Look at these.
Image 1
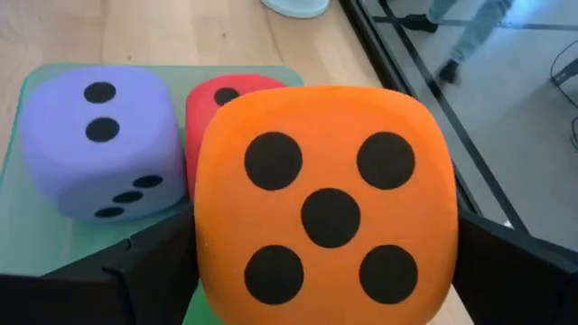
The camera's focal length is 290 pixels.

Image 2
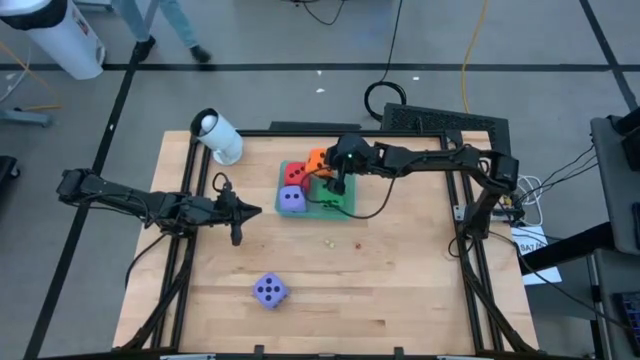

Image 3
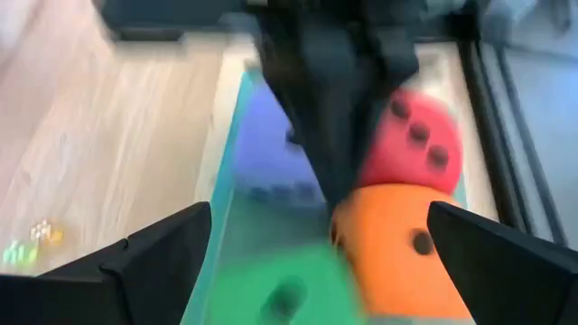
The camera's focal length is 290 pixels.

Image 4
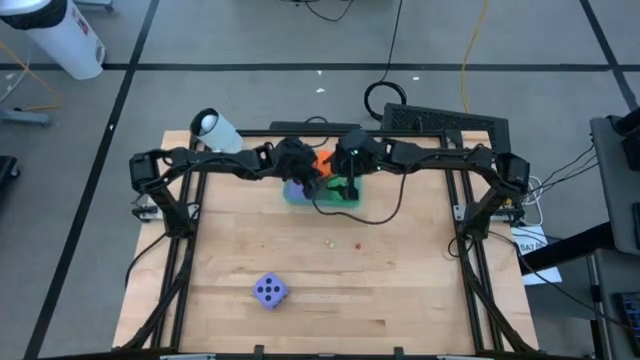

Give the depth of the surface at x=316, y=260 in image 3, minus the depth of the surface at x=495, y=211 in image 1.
-1181 mm
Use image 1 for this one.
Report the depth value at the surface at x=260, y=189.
~84 mm
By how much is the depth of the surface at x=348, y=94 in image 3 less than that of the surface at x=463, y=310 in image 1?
99 mm
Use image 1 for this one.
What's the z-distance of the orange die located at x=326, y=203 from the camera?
~83 mm
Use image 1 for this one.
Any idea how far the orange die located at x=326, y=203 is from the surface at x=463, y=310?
~206 mm
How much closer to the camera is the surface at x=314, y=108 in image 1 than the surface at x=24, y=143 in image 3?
158 mm
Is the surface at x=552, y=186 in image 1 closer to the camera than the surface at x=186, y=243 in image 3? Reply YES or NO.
NO
